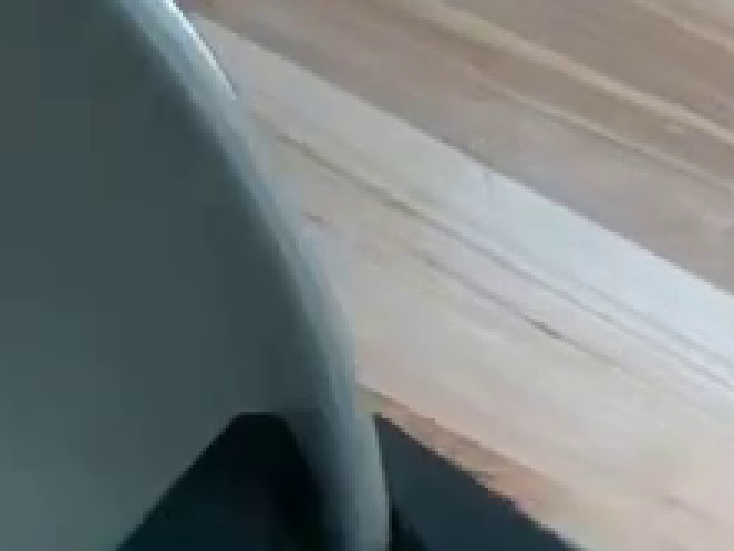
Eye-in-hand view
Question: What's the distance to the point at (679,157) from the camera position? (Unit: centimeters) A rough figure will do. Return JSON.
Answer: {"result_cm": 18}

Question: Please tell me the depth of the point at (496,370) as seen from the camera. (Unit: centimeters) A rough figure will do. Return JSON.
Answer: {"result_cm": 19}

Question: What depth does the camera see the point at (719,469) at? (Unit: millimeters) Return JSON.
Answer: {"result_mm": 198}

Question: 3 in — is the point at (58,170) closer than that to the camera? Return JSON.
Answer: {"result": false}

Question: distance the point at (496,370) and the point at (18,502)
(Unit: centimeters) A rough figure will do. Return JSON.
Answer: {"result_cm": 9}

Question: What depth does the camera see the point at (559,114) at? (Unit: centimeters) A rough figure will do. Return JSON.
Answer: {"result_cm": 18}

